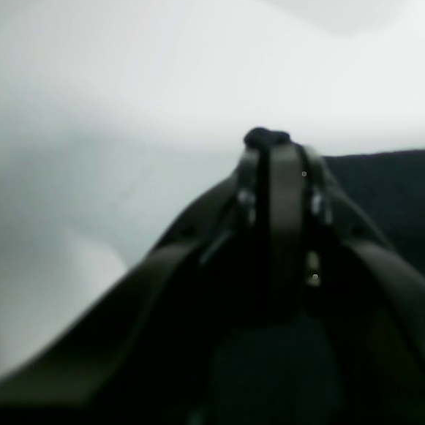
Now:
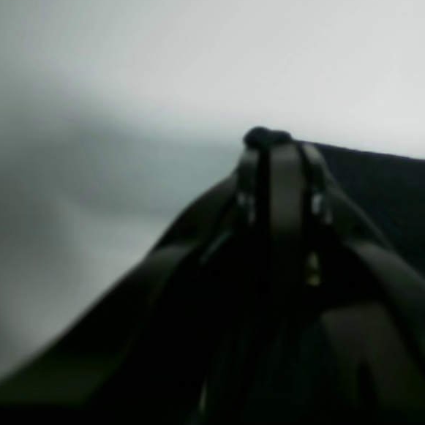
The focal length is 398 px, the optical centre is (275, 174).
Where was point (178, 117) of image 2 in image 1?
[129, 215]
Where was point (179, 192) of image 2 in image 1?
hidden
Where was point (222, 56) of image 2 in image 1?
[182, 148]
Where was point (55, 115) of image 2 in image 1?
out of view
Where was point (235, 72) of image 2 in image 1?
[196, 166]
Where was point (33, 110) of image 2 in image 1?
out of view
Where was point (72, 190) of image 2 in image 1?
out of view
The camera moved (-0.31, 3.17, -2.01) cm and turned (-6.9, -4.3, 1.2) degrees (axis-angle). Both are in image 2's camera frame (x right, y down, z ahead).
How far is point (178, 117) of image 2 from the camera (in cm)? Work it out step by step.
Match in image 1: (129, 215)
Lens distortion: small
With the camera's turn undone = (129, 215) rotated by (6.9, 4.3, -1.2) degrees = (163, 169)
Disparity in y = 169 - 117 = 52 px
Pixels from centre = 169 - 174 = -5 px
Depth = (focal length * move down - pixels from centre * move ahead) / disparity = (398 * 3.17 - (-5) * (-2.01)) / 52 = (1261.66 - 10.05) / 52 = 1251.61 / 52 = 24.1 cm
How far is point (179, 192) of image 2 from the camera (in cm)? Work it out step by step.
Match in image 1: hidden, so can't triangulate
Estimated depth: about 23.0 cm
